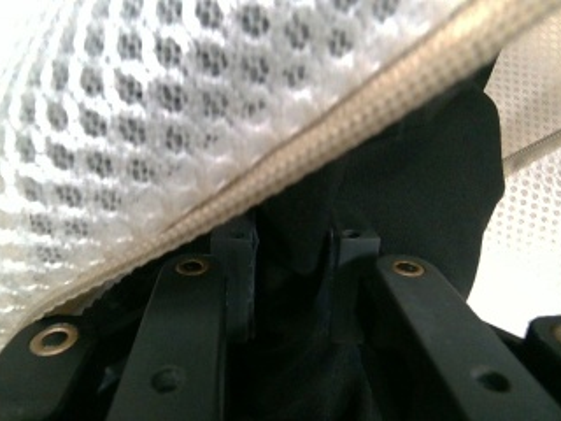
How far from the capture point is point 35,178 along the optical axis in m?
0.057

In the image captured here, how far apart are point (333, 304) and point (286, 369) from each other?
0.067 feet

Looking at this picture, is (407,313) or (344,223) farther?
(344,223)

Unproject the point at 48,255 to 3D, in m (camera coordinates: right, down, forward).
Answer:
(-0.043, 0.008, 0.068)

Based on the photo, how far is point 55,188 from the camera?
58mm

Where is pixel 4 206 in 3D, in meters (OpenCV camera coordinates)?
(-0.048, -0.001, 0.062)

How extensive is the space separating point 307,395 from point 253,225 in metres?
0.045

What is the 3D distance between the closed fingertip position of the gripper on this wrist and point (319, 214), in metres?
0.024

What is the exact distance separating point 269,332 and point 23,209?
61mm

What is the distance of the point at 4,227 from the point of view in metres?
0.069

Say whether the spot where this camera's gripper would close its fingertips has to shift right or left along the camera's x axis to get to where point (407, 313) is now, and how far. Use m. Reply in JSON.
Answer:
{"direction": "right", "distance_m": 0.023}

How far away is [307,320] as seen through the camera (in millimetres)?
94

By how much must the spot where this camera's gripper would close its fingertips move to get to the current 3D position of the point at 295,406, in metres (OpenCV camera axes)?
(0.006, 0.053, -0.014)

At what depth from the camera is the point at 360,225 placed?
88 mm

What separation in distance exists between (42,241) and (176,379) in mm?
41

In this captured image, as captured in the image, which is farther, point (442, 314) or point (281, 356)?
point (281, 356)

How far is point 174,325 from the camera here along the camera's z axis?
0.193 ft

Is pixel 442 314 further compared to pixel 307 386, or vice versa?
pixel 307 386

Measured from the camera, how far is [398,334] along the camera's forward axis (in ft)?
0.209

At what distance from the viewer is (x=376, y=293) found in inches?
2.95

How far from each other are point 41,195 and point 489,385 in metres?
0.071

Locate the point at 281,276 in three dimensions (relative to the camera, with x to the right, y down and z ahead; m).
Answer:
(0.000, 0.016, 0.093)

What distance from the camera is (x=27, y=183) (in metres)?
0.058

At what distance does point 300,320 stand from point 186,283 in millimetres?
35
